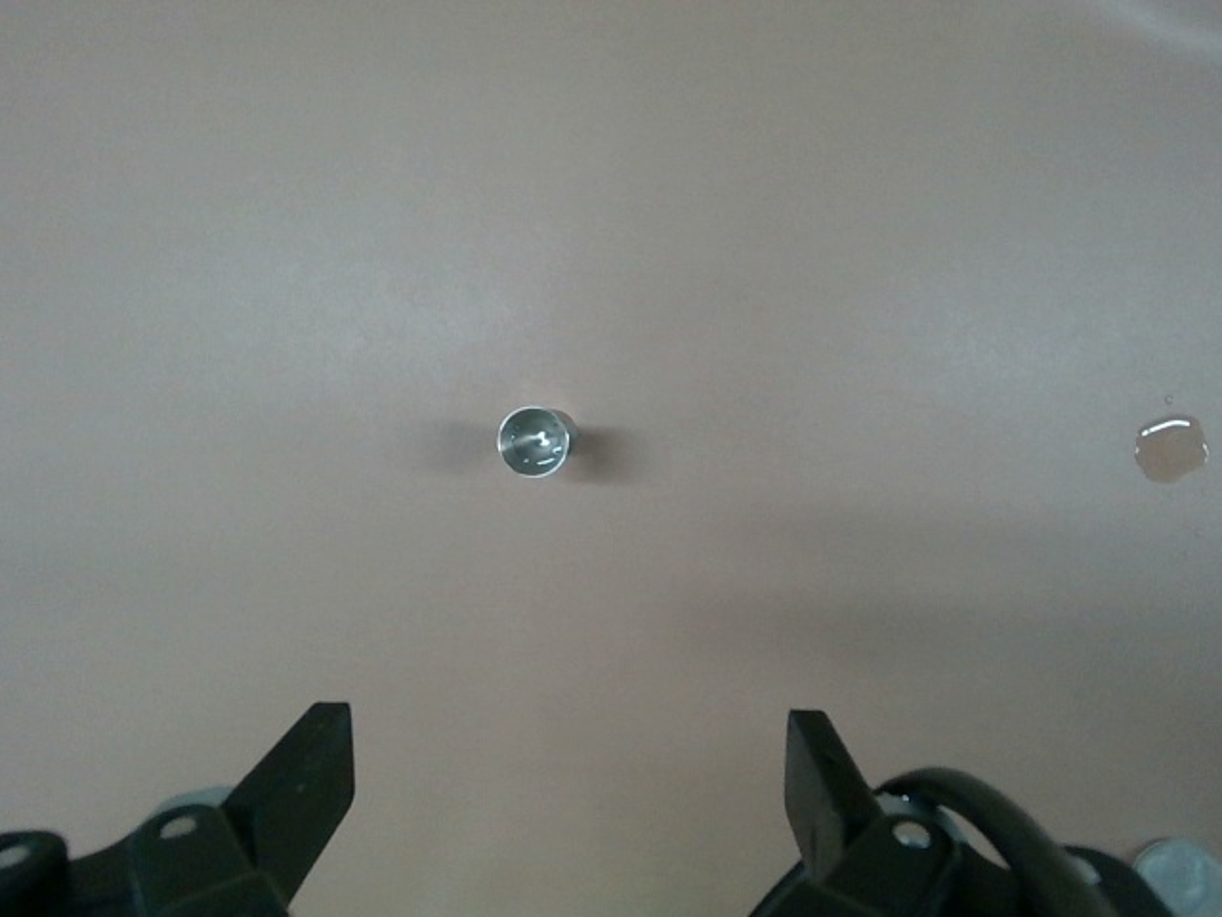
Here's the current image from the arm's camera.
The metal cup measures 56 millimetres across.
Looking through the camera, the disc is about 608 millimetres away.
